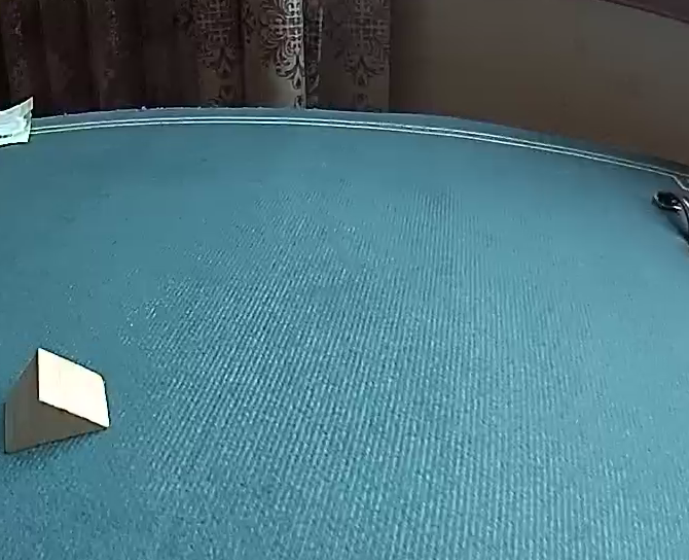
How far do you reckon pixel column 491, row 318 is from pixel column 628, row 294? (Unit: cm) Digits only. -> 8.2
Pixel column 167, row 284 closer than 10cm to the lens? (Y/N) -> N
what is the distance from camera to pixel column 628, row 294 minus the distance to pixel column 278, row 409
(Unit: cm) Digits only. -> 7.8
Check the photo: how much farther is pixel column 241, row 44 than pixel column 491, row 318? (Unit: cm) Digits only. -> 46.7
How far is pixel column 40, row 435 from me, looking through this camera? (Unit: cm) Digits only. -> 19.0
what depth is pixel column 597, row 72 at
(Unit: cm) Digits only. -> 55.7
